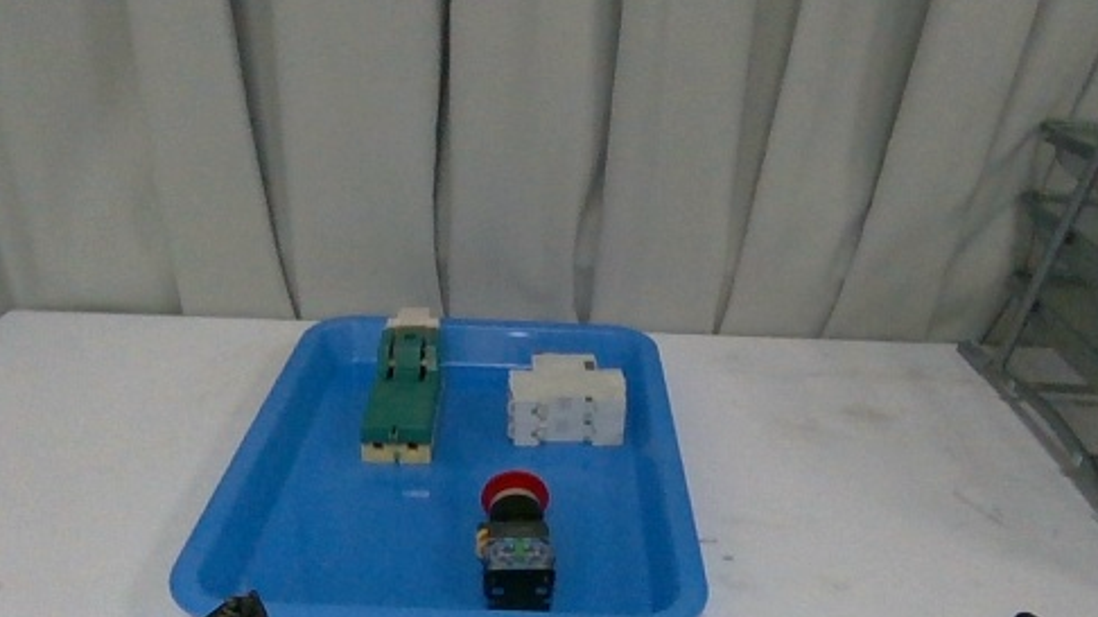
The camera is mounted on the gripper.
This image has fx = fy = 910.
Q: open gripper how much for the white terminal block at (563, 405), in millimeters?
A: 74 millimeters
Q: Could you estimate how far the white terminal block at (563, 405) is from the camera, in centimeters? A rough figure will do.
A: 58 centimeters
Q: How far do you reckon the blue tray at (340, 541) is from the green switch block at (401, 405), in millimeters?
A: 106 millimeters
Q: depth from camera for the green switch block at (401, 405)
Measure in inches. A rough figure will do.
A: 23 inches
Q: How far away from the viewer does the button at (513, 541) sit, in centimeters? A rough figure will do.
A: 46 centimeters
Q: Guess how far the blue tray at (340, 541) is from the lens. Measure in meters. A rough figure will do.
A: 0.51 meters
